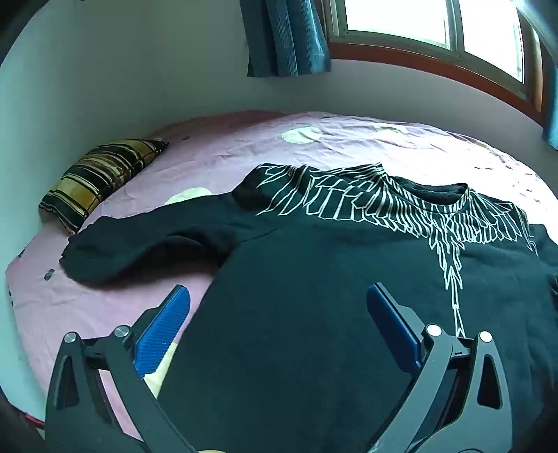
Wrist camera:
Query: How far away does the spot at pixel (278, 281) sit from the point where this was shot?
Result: 214 millimetres
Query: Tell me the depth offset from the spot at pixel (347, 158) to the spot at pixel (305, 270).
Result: -202 millimetres
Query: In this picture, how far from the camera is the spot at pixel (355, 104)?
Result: 681 millimetres
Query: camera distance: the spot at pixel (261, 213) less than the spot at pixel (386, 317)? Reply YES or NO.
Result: NO
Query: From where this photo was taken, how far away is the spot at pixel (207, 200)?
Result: 343 millimetres
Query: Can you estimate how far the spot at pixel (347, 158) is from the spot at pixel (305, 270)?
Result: 303 millimetres
